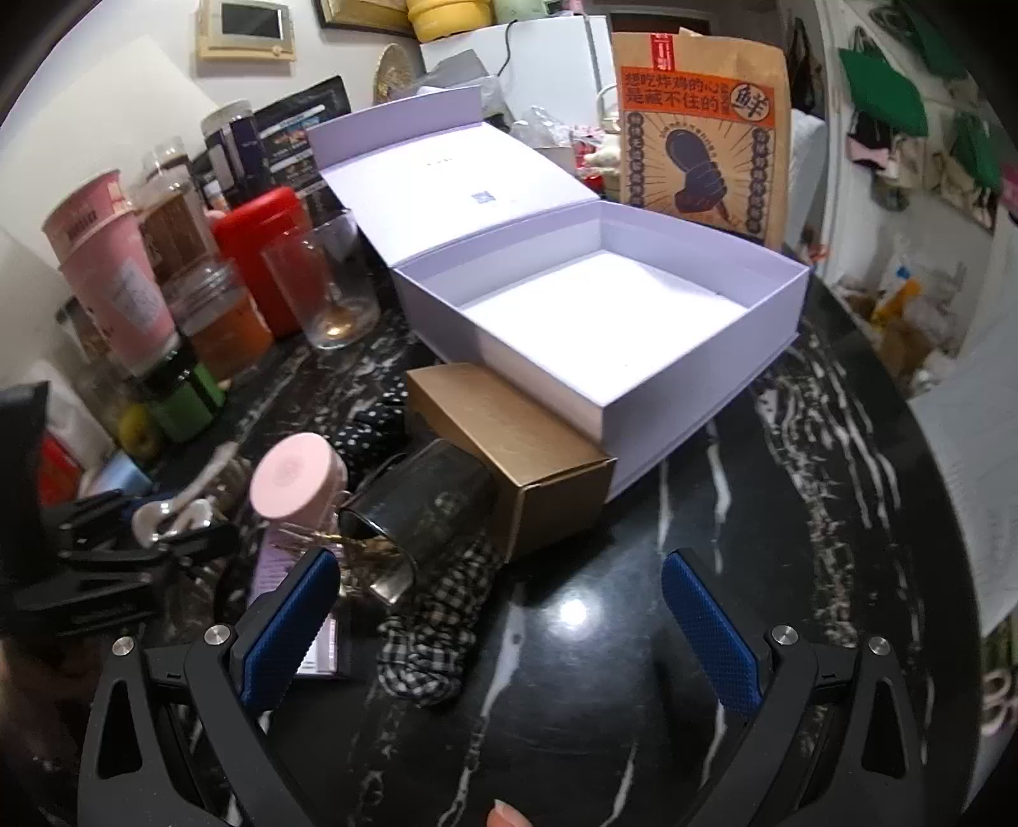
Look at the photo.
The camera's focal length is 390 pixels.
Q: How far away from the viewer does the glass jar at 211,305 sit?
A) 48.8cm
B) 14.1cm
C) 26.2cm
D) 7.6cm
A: C
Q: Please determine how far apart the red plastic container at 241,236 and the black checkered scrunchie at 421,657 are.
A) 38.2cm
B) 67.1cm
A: A
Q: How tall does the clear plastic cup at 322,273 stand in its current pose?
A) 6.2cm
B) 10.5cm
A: B
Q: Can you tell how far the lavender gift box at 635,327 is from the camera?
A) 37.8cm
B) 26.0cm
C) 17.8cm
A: B
